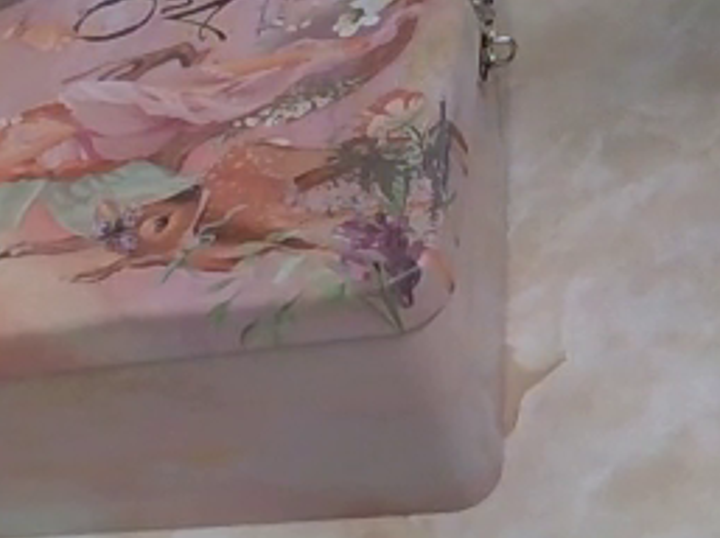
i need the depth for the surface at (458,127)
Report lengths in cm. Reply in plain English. It's roughly 26 centimeters from the lens.
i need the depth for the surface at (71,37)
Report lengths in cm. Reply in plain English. It's roughly 34 centimeters from the lens.
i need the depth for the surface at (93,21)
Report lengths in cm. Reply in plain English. It's roughly 34 centimeters from the lens.
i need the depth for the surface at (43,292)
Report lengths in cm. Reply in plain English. It's roughly 25 centimeters from the lens.
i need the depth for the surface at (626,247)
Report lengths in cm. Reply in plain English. It's roughly 33 centimeters from the lens.
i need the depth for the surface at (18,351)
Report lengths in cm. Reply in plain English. It's roughly 25 centimeters from the lens.
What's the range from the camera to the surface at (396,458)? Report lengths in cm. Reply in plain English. Roughly 27 centimeters.
